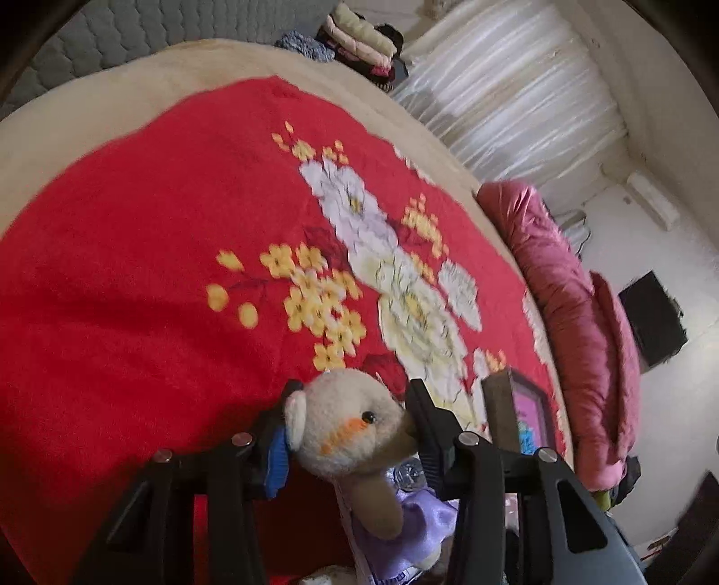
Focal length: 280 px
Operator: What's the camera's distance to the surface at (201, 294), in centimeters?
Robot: around 13.3 centimeters
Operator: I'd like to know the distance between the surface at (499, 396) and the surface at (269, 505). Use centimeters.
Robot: around 27.7 centimeters
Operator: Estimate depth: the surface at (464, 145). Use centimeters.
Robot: around 226.6 centimeters
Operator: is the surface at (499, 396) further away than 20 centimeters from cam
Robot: yes
